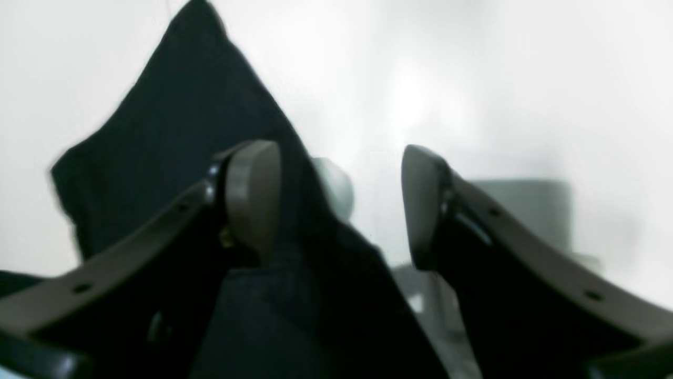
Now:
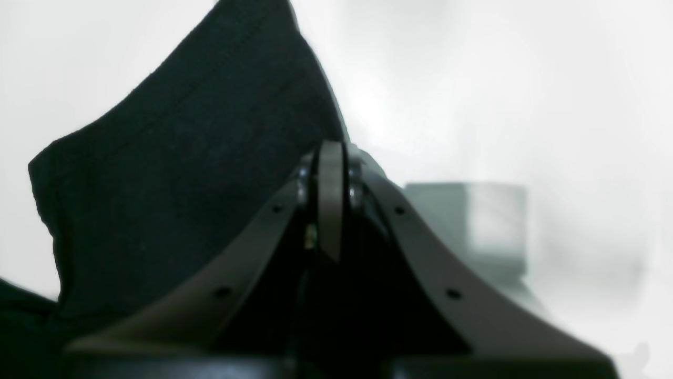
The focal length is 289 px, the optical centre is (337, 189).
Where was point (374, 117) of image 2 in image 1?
[314, 105]
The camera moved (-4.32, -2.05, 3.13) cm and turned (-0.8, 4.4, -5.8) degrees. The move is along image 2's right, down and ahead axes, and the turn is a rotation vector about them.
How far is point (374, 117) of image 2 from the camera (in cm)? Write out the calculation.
Same point in image 1: (314, 105)
Lens distortion: small
Without the rotation = (314, 105) rotated by (0.8, -4.4, 5.8) degrees = (300, 97)
Parallax in x = 300 - 374 = -74 px
Pixels from centre = 300 - 337 = -37 px
Depth = (focal length * move right - pixels from centre * move ahead) / parallax = (289 * (-4.32) - (-37) * 3.13) / (-74) = (-1248.48 - (-115.81)) / (-74) = -1132.67 / (-74) = 15.3 cm
